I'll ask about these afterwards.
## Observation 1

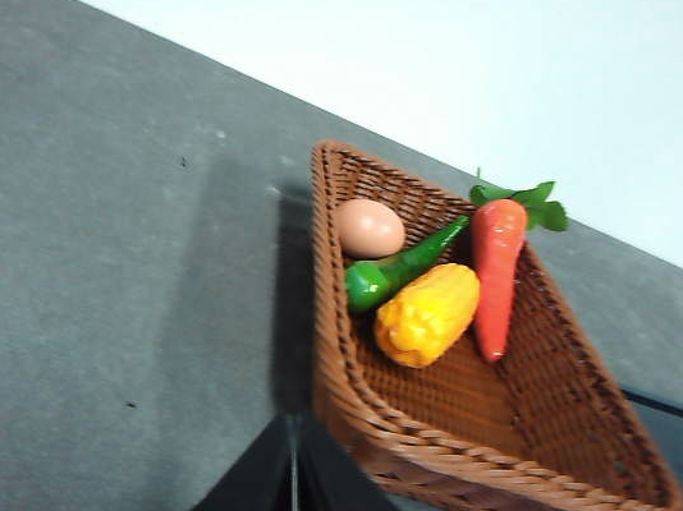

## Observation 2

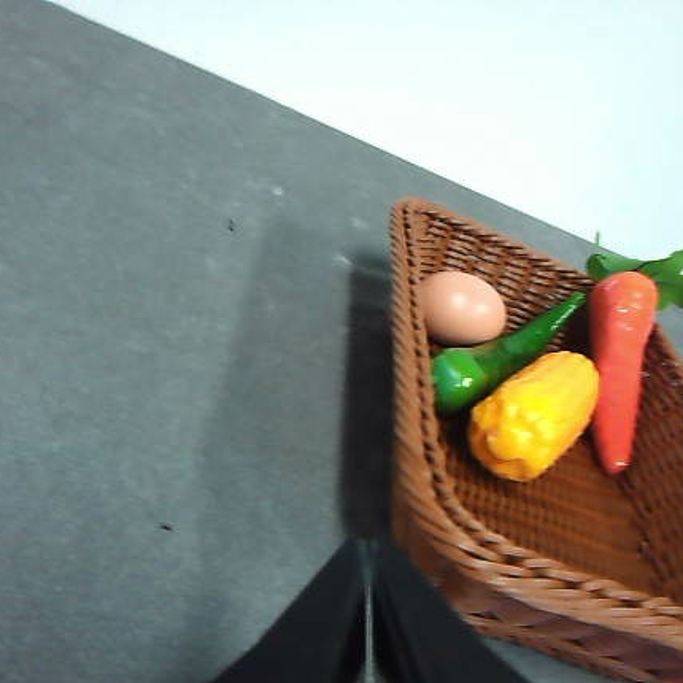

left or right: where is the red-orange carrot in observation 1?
right
